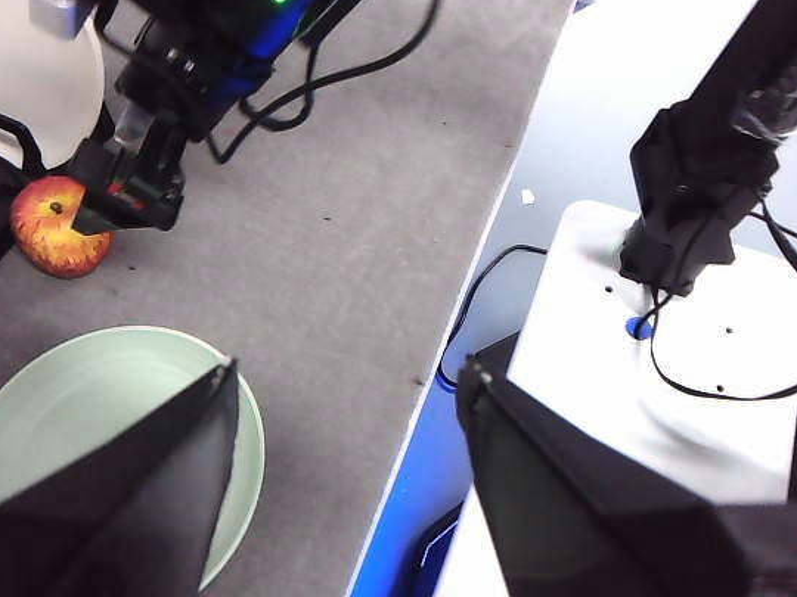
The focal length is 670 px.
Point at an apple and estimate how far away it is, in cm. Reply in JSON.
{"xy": [46, 207], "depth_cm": 50.2}
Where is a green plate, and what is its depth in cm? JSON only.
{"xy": [98, 382], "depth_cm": 49.3}
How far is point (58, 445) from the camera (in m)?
0.473
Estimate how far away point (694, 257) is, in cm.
46.9
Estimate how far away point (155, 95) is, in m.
0.342
